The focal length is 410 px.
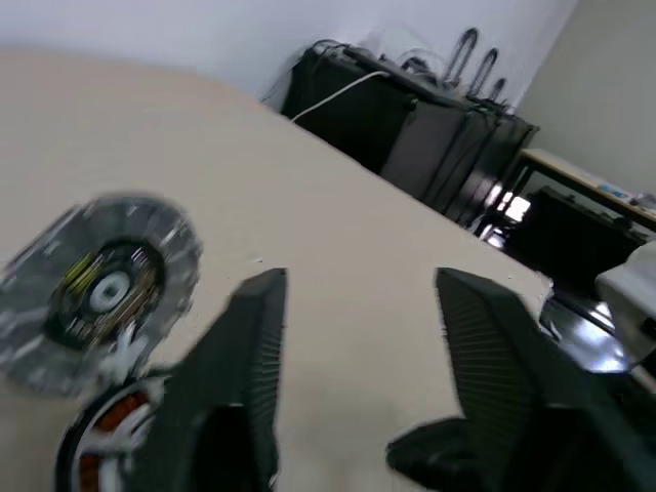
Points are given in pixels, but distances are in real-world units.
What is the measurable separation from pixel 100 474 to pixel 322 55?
1.005m

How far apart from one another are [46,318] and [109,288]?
0.028 metres

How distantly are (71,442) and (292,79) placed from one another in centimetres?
101.9

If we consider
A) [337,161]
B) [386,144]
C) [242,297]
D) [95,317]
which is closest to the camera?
[242,297]

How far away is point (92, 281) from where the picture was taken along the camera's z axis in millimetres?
169

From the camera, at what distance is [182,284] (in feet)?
0.689

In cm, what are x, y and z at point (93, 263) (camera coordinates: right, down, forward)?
(-9.7, 0.7, 16.6)

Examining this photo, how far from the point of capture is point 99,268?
17.0cm

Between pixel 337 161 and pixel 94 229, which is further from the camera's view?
pixel 337 161

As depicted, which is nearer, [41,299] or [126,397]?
[41,299]

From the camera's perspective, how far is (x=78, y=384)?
0.585 feet

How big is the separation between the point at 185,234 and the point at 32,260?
6.9 cm

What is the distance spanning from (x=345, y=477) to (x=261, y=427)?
19.1 centimetres

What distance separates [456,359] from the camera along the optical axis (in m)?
0.090

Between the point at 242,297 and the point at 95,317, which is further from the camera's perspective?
the point at 95,317

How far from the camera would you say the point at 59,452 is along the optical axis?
0.557 ft

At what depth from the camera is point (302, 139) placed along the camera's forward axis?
0.800m

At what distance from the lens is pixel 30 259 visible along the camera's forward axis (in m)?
0.139

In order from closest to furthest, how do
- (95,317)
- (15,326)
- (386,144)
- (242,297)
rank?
(242,297)
(15,326)
(95,317)
(386,144)

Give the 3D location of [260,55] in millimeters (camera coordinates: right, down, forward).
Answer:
(-161, -462, 967)

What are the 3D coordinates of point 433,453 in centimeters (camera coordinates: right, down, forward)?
(4.1, 8.0, 15.6)

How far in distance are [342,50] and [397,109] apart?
238 millimetres

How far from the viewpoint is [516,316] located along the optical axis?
2.93 inches
